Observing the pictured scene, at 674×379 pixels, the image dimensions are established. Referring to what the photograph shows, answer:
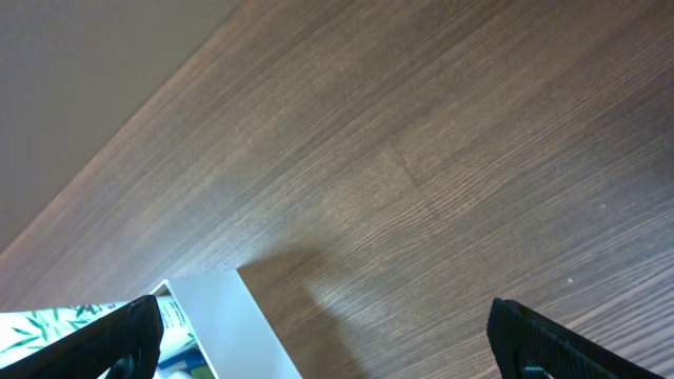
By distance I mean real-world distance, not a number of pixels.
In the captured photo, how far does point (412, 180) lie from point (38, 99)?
0.454 metres

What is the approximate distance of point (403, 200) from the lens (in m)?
0.343

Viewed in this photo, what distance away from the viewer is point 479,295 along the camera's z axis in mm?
307

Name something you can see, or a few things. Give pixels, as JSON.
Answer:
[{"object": "leaf-printed tube", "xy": [58, 321]}]

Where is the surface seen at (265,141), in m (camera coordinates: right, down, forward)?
(-0.082, -0.056, 0.412)

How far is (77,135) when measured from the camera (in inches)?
18.92

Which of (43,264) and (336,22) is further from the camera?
(43,264)

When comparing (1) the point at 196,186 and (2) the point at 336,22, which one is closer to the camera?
(2) the point at 336,22

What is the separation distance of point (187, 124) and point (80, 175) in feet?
0.721

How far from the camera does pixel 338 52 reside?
15.46 inches

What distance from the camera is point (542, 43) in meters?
0.316

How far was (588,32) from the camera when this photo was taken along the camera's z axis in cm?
30.4

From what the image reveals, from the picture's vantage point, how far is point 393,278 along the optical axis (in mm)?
336

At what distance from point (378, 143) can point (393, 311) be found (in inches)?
6.67

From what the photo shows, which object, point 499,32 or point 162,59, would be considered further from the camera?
point 162,59

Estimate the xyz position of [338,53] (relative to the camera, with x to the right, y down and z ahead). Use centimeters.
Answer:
(0.5, -15.6, 39.3)

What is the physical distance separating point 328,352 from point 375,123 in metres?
0.243

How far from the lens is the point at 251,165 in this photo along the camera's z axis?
41.5cm
